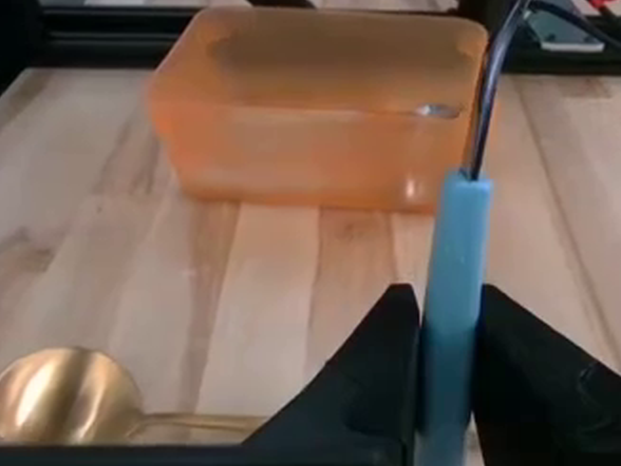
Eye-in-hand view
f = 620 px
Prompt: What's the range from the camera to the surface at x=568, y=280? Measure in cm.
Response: Looks like 30.5 centimetres.

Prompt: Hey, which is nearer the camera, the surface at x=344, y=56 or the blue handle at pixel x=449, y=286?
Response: the blue handle at pixel x=449, y=286

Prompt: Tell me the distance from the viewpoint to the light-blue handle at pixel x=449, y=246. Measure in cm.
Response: It's roughly 9.0 centimetres from the lens.

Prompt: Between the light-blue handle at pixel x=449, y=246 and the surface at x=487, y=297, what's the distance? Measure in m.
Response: The distance is about 0.015 metres.

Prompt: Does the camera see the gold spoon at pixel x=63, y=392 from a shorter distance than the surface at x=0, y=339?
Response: yes

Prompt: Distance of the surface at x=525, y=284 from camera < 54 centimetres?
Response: yes

